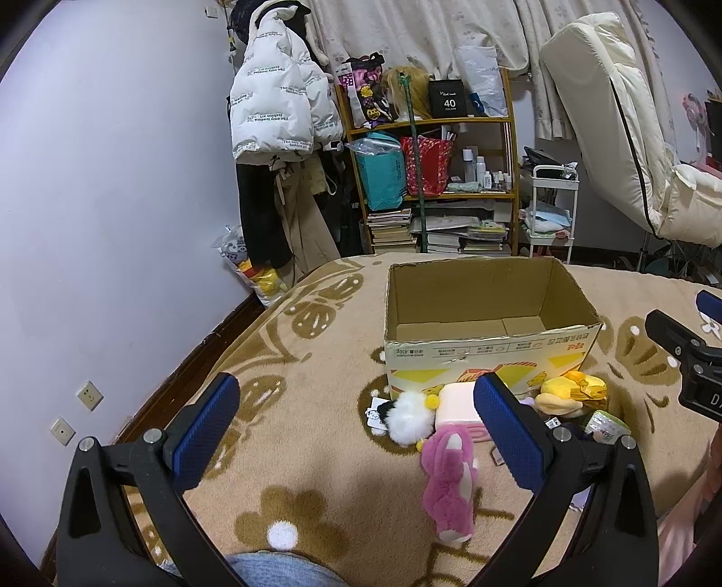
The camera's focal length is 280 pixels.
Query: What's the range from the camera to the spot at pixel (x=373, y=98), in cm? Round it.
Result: I'd estimate 92 cm.
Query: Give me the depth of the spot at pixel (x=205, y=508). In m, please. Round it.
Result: About 0.22 m from the camera.
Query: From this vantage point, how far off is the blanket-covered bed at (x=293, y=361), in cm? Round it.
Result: The depth is 42 cm.
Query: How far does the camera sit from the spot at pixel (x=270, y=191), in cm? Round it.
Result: It's 104 cm away.
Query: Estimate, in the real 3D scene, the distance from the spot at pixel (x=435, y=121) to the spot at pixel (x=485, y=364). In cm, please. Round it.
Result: 101 cm or so.
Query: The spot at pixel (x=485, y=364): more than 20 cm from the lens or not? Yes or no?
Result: yes
